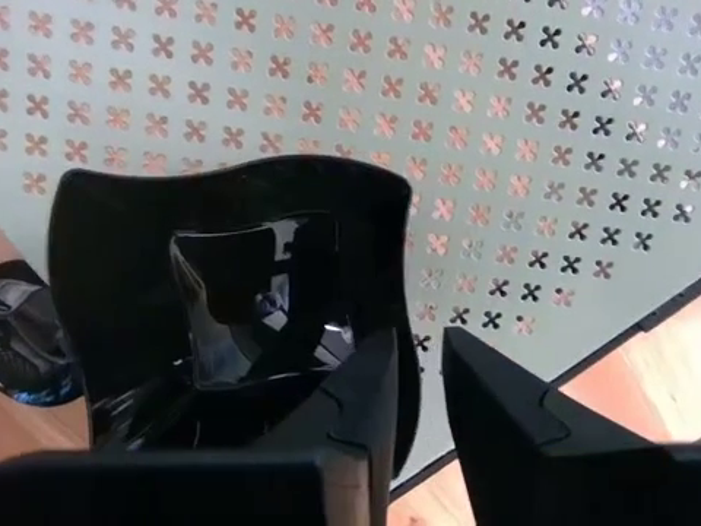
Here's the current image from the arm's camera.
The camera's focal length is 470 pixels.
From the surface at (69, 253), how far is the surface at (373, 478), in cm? ~10.2 cm
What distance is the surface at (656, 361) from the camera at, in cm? ~30.6 cm
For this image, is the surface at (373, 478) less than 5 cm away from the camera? No
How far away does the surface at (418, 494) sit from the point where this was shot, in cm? ~32.2 cm
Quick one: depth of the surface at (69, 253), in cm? ~12.5 cm
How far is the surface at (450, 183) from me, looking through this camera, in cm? ~14.9 cm
